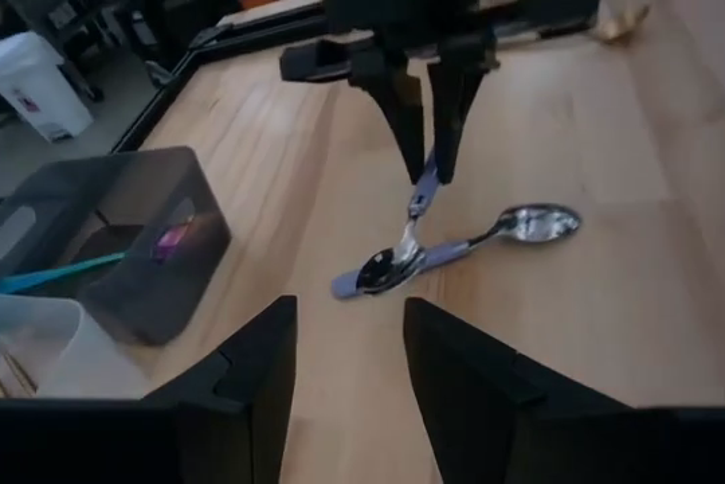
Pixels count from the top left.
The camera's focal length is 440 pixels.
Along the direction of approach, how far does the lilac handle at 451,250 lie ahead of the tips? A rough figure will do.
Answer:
7 inches along the approach axis.
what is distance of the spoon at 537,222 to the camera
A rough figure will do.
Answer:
Approximately 11 inches.
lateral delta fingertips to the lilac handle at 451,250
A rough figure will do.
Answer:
Close to 3 inches to the right.
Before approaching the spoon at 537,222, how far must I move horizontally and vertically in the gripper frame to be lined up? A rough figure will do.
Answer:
Move the gripper 5 inches to the right and 1 inch down.
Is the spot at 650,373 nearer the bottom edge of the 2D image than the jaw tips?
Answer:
Yes.
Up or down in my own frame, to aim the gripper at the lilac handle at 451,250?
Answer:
Move down.
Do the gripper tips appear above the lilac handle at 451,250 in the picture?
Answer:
No.
